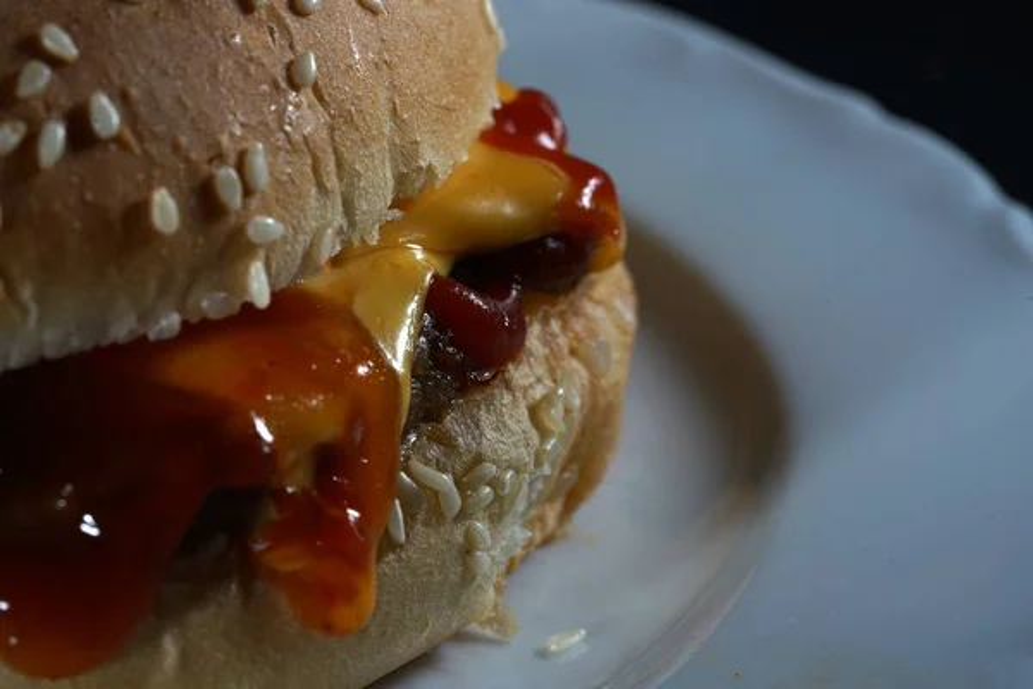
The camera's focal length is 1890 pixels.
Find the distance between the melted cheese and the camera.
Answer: Roughly 15.2 cm from the viewpoint.
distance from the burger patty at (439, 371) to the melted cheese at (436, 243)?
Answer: approx 1.0 cm
